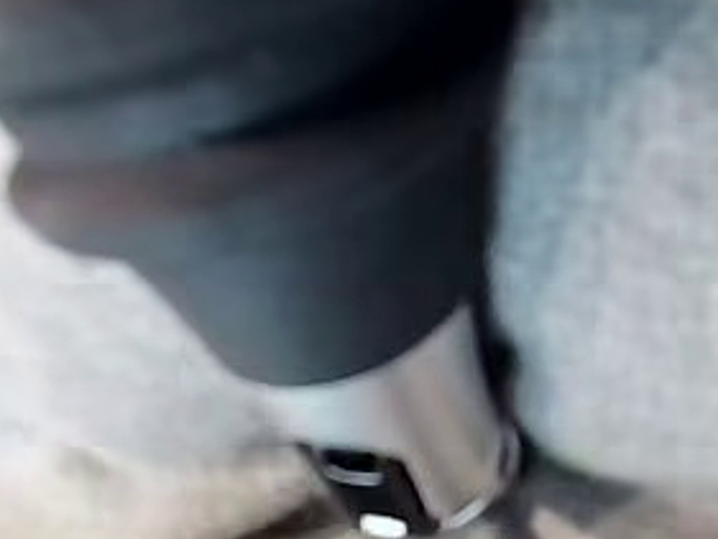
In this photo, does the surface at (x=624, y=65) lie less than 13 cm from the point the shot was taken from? Yes.
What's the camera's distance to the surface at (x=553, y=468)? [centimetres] Approximately 8.8 cm.
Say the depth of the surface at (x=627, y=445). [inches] Approximately 3.0 in.
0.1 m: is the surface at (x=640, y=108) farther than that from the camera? No.
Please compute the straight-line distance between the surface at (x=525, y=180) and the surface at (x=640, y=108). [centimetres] roughly 1.2 cm
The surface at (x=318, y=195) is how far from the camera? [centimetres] It's 5.9 cm away.
